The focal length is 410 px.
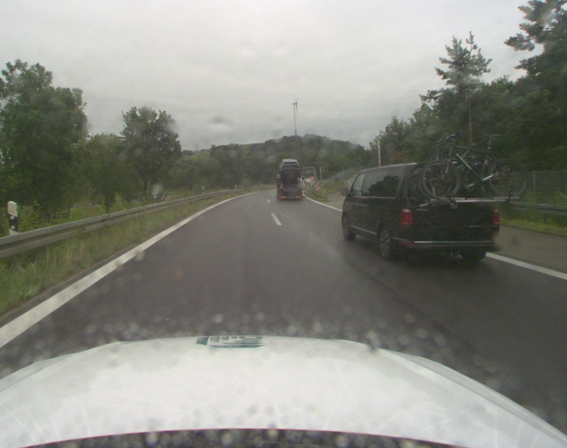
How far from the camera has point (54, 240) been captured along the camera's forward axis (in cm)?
712

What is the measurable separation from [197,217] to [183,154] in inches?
860

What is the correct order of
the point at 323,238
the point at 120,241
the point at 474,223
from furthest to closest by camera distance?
the point at 323,238, the point at 120,241, the point at 474,223

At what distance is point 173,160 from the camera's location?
3842cm

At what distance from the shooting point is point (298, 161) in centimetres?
3546

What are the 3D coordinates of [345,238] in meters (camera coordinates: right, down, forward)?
(1.63, 0.36, 11.73)

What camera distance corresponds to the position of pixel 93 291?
219 inches

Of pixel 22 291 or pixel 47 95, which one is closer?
pixel 22 291

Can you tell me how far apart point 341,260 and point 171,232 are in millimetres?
6307

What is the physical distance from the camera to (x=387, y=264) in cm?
800

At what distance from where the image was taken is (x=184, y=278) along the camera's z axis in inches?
254

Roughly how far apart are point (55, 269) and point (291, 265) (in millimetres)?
4093

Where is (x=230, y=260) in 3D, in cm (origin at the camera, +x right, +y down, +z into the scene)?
(-110, 70, 815)

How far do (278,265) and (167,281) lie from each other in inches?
86.9

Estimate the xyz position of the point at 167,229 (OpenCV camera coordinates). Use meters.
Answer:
(-3.95, 0.20, 13.40)

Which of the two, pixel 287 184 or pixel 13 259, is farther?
pixel 287 184

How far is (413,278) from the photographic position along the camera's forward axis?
7007 millimetres

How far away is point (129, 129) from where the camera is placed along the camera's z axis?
33.8 metres

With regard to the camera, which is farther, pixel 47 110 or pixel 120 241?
pixel 47 110

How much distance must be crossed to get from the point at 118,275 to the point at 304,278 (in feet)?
10.1

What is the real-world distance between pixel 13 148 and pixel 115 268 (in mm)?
23712

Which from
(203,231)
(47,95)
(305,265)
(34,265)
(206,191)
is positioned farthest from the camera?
(206,191)

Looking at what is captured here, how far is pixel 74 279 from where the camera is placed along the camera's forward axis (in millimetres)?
6362
